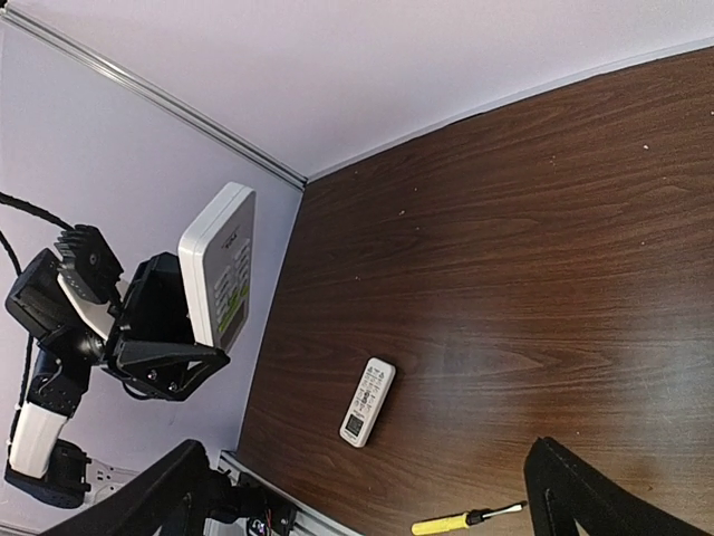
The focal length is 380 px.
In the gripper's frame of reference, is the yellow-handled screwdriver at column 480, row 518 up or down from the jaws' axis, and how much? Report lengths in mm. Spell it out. three hundred nine millimetres down
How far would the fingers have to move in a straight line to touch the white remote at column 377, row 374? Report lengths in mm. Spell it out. four hundred forty-nine millimetres
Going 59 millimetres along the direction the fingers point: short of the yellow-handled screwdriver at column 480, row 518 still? yes
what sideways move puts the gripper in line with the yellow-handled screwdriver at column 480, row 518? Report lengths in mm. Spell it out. one hundred thirty millimetres right
